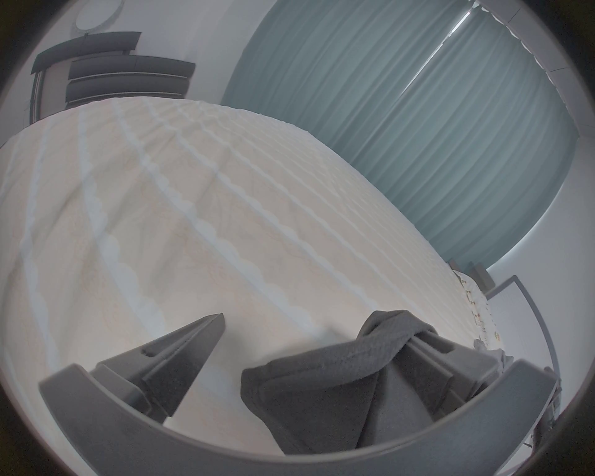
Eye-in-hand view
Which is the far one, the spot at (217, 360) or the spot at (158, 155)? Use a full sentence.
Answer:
Between the spot at (217, 360) and the spot at (158, 155), the more distant from the lens is the spot at (158, 155).
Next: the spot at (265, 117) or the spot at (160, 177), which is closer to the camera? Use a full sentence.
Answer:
Of the two, the spot at (265, 117) and the spot at (160, 177), the one nearest the camera is the spot at (160, 177).
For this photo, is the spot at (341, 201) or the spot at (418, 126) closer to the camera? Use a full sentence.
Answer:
Out of the spot at (341, 201) and the spot at (418, 126), closest to the camera is the spot at (341, 201).
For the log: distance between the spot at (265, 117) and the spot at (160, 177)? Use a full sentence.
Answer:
Measured point to point, the spot at (265, 117) and the spot at (160, 177) are 664 mm apart.
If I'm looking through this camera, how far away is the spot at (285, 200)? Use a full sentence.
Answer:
From the viewpoint of this photo, the spot at (285, 200) is 232 mm away.
